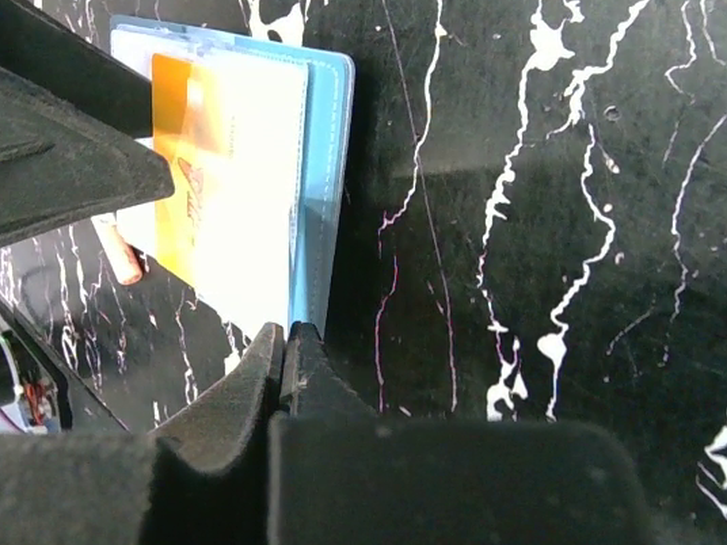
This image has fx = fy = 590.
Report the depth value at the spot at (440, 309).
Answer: 167mm.
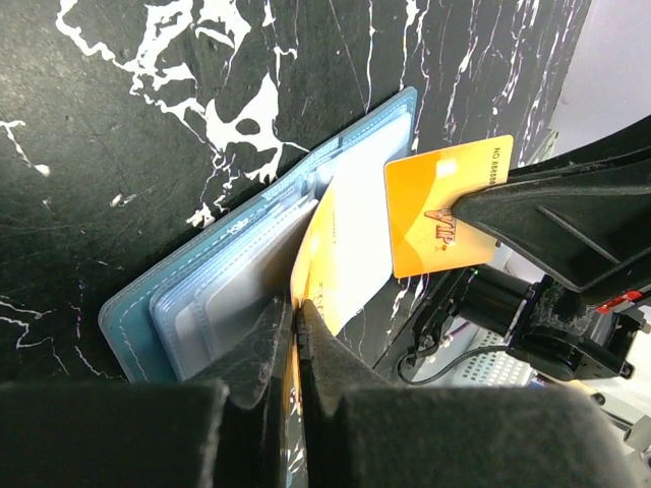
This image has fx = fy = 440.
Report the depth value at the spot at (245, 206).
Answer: 132mm.
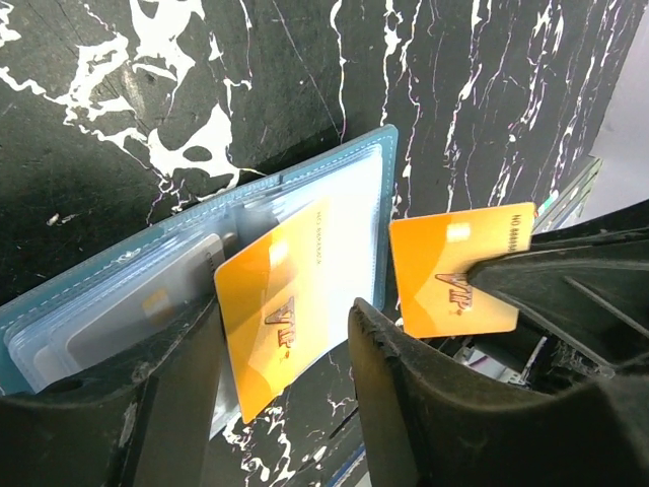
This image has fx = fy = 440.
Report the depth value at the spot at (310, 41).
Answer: 141mm.
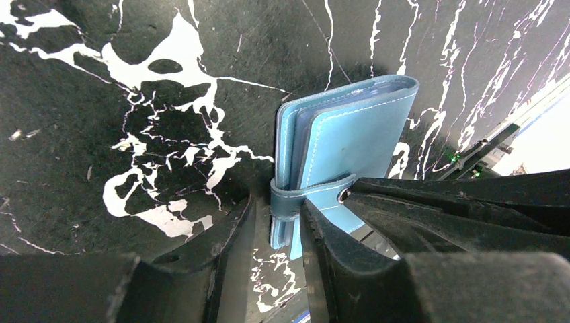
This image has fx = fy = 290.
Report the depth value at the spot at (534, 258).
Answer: 34mm.
